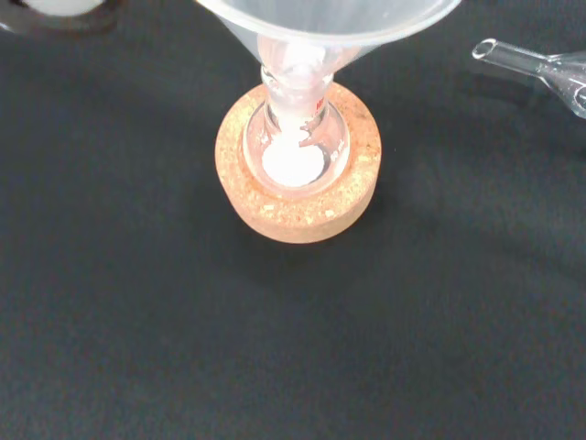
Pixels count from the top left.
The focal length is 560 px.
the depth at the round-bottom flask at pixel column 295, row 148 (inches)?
9.7 inches
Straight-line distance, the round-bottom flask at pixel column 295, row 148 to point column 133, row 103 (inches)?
4.5 inches
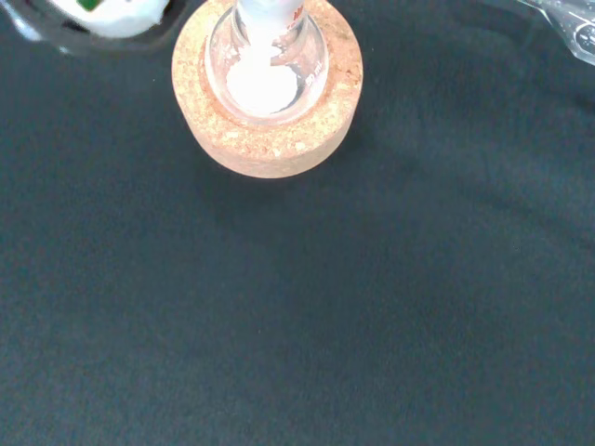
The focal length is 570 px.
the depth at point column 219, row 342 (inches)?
9.5 inches
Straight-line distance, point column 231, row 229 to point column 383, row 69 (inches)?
4.1 inches
